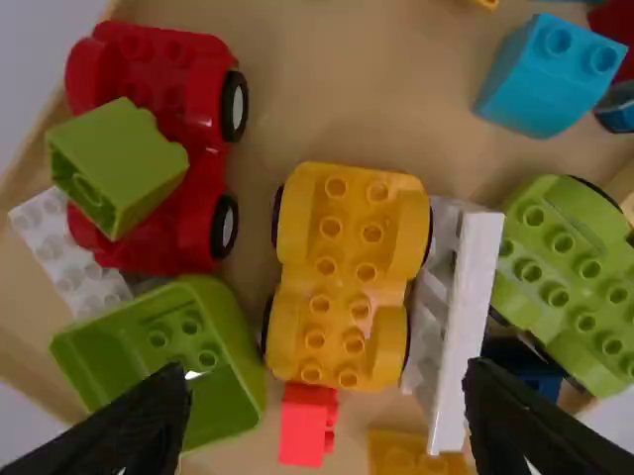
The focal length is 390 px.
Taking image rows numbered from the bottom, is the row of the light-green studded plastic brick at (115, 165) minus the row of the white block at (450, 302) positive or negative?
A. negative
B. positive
B.

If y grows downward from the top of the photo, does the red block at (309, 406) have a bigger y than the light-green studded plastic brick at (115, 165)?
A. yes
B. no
A.

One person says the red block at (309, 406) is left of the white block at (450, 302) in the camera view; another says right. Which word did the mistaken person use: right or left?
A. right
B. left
A.

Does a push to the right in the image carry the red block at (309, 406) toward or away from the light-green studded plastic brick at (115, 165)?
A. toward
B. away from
B.

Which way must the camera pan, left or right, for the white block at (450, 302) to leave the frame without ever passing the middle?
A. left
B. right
A.

